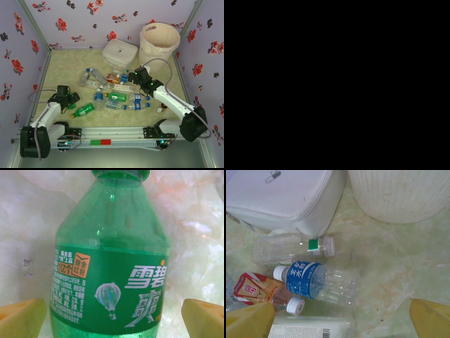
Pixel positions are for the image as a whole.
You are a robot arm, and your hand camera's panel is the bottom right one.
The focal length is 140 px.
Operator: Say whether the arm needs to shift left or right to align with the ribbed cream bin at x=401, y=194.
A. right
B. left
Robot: A
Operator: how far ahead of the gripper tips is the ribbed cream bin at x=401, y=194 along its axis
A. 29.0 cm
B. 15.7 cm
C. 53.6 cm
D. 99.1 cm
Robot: B
